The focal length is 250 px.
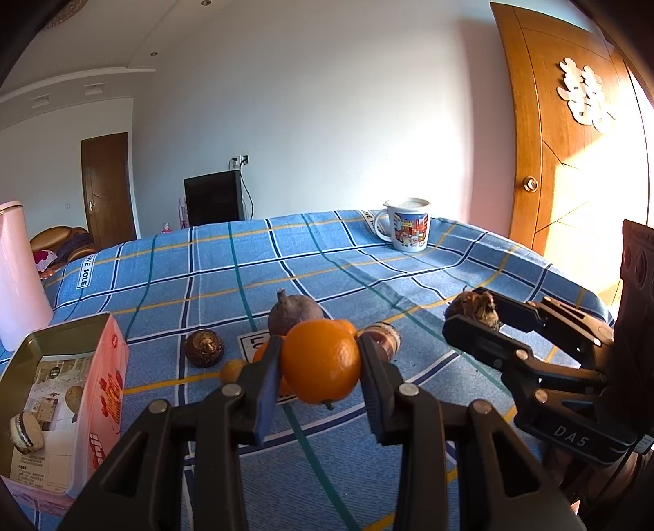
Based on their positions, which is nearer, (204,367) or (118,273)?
(204,367)

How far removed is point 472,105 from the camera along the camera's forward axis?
77.2 centimetres

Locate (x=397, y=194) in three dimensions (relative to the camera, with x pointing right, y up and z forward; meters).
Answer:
(0.396, 0.431, 1.172)

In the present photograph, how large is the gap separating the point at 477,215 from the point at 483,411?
117.2 cm

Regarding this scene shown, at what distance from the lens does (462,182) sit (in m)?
0.96

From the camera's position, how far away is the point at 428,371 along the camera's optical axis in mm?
185

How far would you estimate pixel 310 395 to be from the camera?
3.67 inches

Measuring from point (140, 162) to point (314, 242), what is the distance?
3924 millimetres

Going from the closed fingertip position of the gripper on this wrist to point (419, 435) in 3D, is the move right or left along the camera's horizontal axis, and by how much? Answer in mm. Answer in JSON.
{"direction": "right", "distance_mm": 28}

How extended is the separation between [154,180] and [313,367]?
3567 millimetres

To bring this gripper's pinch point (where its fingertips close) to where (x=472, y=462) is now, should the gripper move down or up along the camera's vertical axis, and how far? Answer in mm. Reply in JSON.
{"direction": "down", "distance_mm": 18}

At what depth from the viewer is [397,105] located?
97.6cm

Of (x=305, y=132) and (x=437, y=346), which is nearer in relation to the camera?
(x=437, y=346)

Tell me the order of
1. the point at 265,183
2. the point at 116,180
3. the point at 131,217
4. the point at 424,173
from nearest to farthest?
1. the point at 424,173
2. the point at 265,183
3. the point at 116,180
4. the point at 131,217

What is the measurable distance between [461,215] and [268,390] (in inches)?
47.82

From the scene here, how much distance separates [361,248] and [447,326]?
376mm

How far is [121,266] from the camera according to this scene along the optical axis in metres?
0.35

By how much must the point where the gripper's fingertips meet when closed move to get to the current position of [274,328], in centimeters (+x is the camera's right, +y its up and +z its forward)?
(-3.9, -0.7, 8.0)

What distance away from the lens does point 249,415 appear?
69 mm

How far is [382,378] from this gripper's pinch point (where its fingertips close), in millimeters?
52

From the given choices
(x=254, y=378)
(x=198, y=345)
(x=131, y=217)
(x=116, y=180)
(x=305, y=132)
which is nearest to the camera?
(x=254, y=378)

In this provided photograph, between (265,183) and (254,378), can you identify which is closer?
(254,378)

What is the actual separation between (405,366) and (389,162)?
3.868 feet

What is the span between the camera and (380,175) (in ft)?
3.88

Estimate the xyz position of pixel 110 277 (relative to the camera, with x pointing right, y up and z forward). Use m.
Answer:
(-0.370, 0.004, 0.329)

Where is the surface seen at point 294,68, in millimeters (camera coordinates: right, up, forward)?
(-155, 1324, 1145)

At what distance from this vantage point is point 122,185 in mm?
2976
